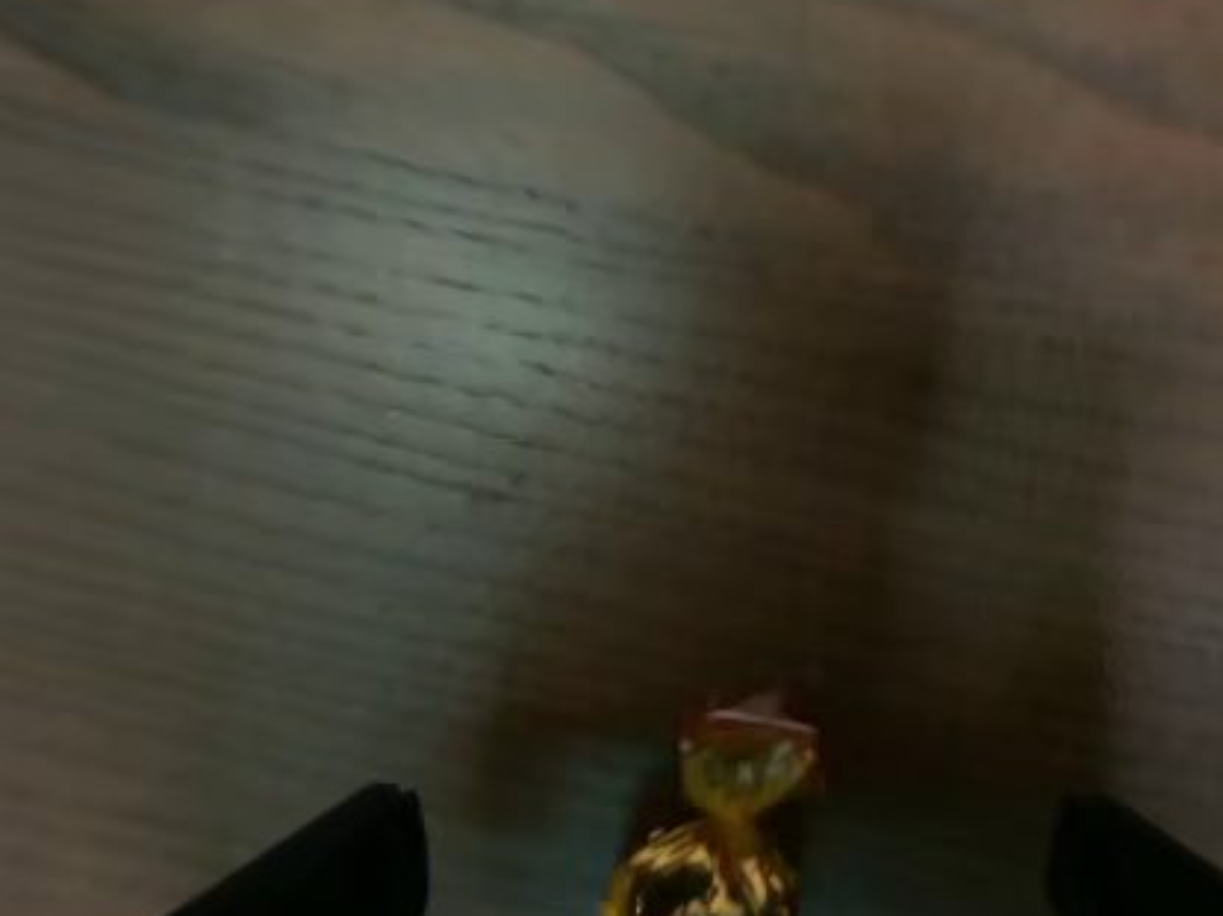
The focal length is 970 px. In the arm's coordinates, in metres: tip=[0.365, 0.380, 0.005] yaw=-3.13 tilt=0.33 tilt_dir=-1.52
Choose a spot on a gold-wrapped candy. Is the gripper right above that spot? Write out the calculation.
Gold-wrapped candy: at (708, 873)
Going straight down, the gripper lands at: (752, 794)
Offset right in the image: about -0.004 m
Offset up in the image: about -0.007 m
Image right, in the arm's axes = (cos(yaw), sin(yaw)) = (cos(-3.13), sin(-3.13)) = (-1.000, -0.012)
Image up, in the arm's axes = (-sin(yaw), cos(yaw)) = (0.012, -1.000)
Move = offset right * image right + offset up * image up = -0.004 * (-1.000, -0.012) + (-0.007) * (0.012, -1.000) = (0.004, 0.007) m
Goal = tip + move = (0.365, 0.380) + (0.004, 0.007) = (0.369, 0.387) m
Length of the move = sqrt(0.004^2 + 0.007^2) = 0.008 m
Lined up (within 0.02 m)? 0.008 < 0.02, so yes
